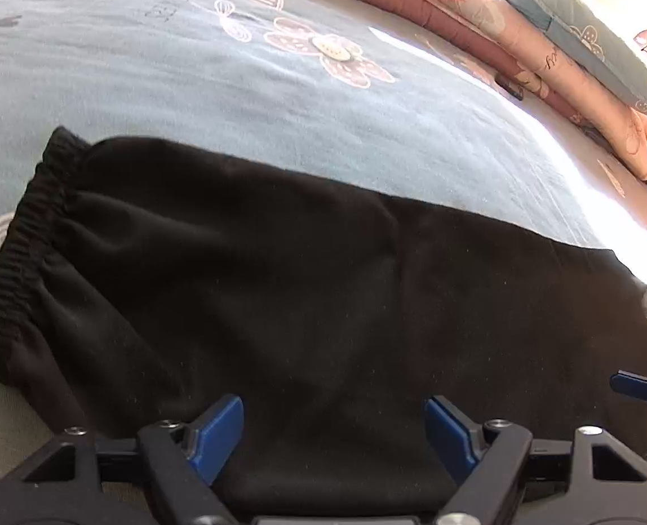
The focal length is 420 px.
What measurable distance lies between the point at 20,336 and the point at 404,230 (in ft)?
0.77

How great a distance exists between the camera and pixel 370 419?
19.2 centimetres

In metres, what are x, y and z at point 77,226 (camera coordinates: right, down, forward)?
(-0.104, -0.018, 0.156)

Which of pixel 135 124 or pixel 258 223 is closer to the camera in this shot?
pixel 258 223

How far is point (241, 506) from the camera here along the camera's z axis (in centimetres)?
13.9

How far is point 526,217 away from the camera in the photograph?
420 millimetres

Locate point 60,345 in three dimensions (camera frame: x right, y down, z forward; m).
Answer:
(-0.097, 0.028, 0.131)

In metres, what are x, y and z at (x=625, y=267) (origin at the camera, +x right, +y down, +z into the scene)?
(0.422, -0.003, 0.479)

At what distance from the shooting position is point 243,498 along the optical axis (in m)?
0.14

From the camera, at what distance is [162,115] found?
0.904ft

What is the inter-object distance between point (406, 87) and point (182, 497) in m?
0.55

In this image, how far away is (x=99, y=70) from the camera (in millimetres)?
284

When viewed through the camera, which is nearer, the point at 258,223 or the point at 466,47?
the point at 258,223

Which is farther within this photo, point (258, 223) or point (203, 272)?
point (258, 223)

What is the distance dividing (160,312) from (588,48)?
1.18 m

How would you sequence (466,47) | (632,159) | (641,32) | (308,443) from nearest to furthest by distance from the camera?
(308,443) → (466,47) → (632,159) → (641,32)

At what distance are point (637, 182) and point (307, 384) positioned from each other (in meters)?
1.34

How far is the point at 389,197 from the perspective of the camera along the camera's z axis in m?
0.29

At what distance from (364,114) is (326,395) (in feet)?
0.99

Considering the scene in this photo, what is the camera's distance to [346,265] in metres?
0.24

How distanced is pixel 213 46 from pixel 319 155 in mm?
181

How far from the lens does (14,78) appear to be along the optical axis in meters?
0.24

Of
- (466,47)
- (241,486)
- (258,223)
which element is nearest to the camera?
(241,486)
